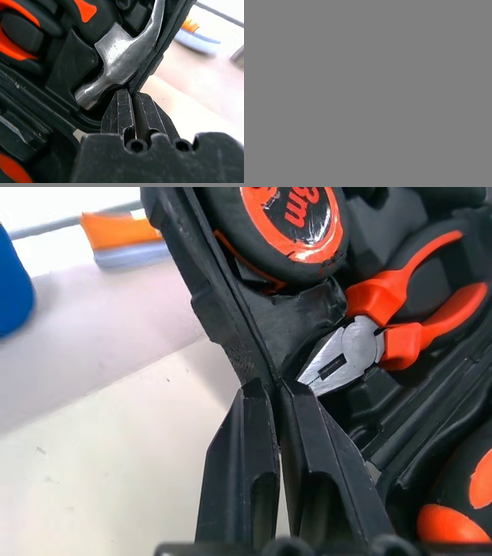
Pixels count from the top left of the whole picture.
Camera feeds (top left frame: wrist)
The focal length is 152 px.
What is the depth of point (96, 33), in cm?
10.8
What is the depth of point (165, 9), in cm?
9.3
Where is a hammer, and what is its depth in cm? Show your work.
Pixel: (122, 65)
Endpoints: (104, 35), (138, 69)
Size in the image = sqrt((138 - 104)**2 + (69 - 35)**2) = 48 px
Actual size ~ 3.4 cm
Distance from the camera = focal length * actual size / size in the image = 152 * 3.4 / 48 = 10.8 cm
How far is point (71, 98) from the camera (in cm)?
13.1
